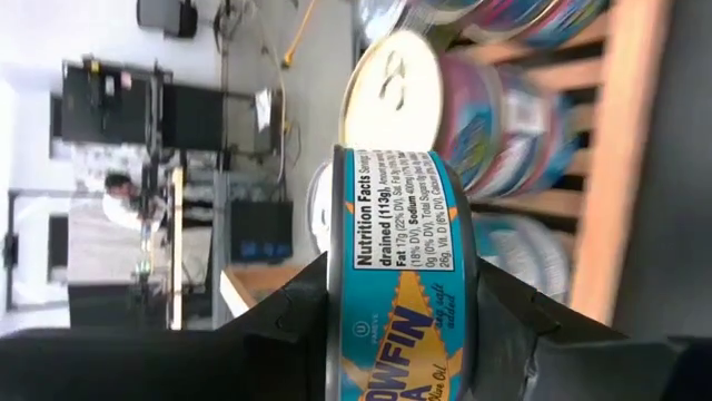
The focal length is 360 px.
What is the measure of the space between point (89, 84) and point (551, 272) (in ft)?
9.005

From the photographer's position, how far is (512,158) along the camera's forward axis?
0.599ft

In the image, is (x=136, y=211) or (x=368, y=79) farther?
(x=136, y=211)

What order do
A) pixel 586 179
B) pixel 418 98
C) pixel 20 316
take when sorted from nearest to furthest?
pixel 418 98, pixel 586 179, pixel 20 316

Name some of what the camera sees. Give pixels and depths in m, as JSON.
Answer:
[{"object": "teal-labelled tin", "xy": [402, 291], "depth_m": 0.074}]

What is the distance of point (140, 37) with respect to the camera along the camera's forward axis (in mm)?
3904

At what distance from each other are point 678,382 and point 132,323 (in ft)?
11.477

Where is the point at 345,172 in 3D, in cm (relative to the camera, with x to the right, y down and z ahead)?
(-0.3, -0.8, 8.9)

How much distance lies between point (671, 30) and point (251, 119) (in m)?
3.461

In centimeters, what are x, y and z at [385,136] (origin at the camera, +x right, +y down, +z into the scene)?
(1.4, -3.6, 19.0)

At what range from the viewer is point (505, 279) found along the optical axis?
80 mm

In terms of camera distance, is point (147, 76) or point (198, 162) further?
point (198, 162)

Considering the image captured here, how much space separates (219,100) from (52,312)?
221.1cm

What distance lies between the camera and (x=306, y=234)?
2.607 metres

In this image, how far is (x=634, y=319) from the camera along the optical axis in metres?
0.201

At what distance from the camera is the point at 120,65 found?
7.441 feet

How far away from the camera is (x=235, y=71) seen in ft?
13.715

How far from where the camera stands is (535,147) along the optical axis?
19.0cm
